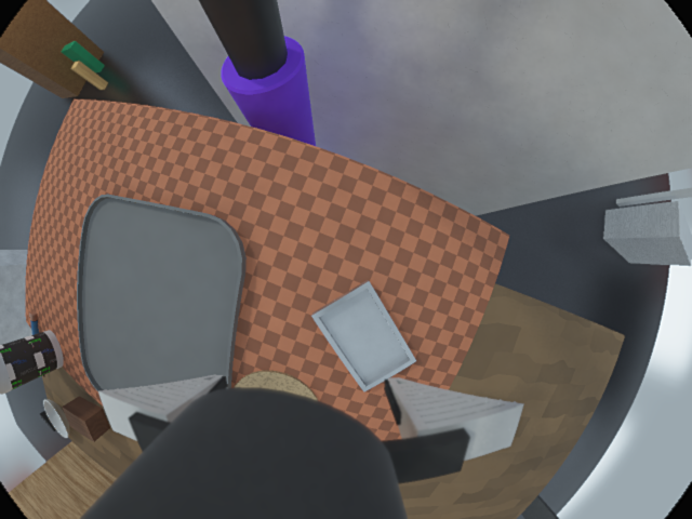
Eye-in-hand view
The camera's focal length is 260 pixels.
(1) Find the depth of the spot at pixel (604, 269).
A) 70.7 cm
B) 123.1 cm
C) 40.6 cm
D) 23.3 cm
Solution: B)
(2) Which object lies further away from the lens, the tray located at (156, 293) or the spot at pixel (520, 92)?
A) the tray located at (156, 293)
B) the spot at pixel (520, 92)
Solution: B)
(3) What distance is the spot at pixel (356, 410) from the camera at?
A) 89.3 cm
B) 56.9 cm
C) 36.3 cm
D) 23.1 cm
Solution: D)
